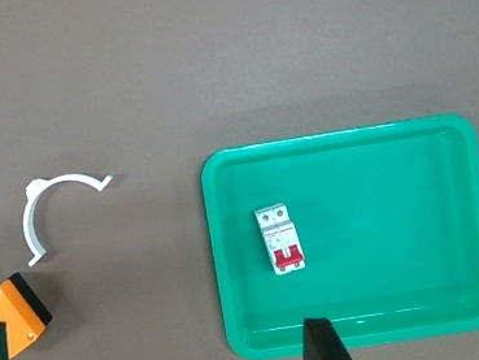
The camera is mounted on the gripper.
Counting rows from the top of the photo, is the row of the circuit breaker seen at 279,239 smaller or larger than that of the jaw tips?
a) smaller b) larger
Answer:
a)
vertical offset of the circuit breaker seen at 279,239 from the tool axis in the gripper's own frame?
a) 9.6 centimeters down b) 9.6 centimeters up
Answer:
a)
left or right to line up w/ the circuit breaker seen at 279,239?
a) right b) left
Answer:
a)
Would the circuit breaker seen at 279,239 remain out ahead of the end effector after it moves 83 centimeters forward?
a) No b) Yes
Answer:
a)
